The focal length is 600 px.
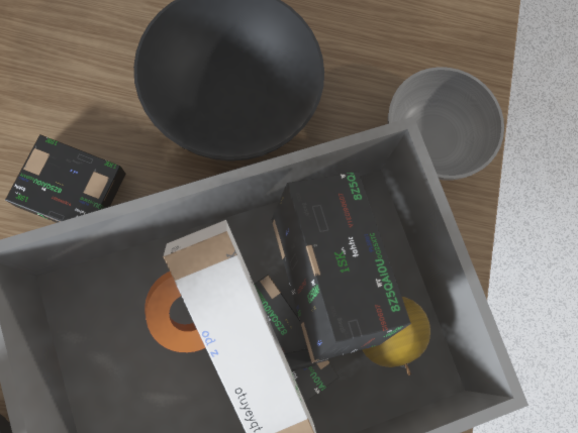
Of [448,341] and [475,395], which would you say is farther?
[448,341]

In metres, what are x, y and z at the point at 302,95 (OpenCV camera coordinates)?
(0.014, -0.125, 0.625)

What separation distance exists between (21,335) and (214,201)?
0.635 ft

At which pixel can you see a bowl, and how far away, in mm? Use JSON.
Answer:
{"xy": [452, 119], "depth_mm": 656}

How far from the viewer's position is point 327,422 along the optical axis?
1.898 feet

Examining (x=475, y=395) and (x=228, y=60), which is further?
(x=228, y=60)

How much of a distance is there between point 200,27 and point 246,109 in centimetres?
9.5

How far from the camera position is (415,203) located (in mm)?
565

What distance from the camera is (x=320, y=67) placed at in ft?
1.946

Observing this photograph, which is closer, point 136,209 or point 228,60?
point 136,209

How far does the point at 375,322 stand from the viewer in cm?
44.8

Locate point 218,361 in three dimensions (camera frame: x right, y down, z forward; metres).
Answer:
(-0.052, 0.108, 0.449)

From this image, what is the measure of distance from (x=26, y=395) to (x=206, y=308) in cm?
16.5

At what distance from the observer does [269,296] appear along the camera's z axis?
1.723 feet

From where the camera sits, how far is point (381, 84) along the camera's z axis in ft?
2.184

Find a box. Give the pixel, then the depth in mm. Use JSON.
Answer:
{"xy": [64, 182], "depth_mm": 594}

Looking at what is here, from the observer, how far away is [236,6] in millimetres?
626

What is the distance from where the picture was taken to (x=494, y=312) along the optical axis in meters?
1.424

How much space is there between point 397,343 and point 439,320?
0.351 ft
